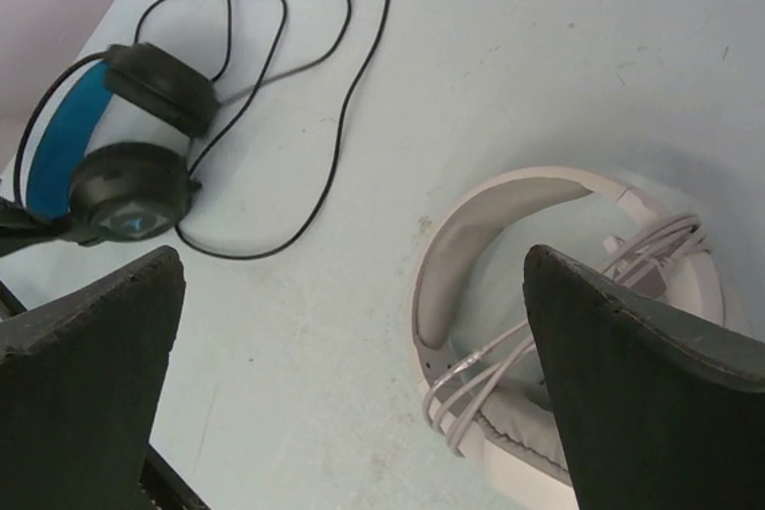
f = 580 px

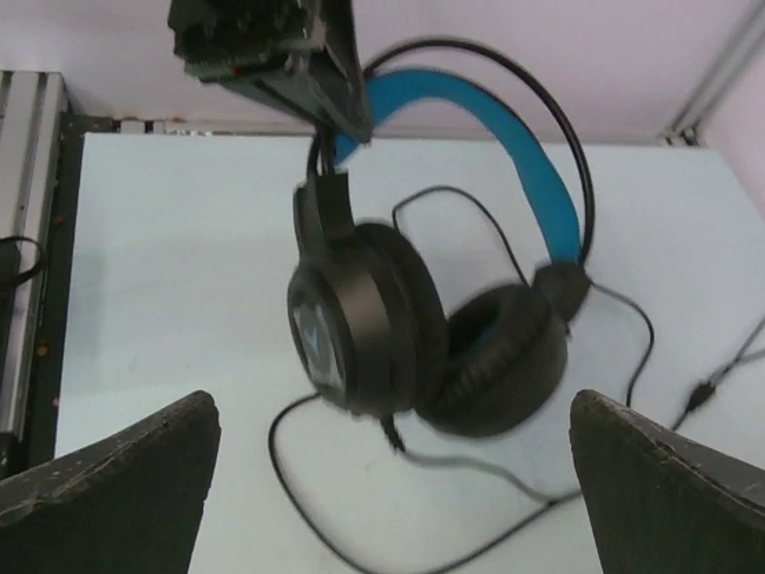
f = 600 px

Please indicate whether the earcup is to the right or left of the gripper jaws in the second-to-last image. left
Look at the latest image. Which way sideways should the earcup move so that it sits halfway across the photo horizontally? left
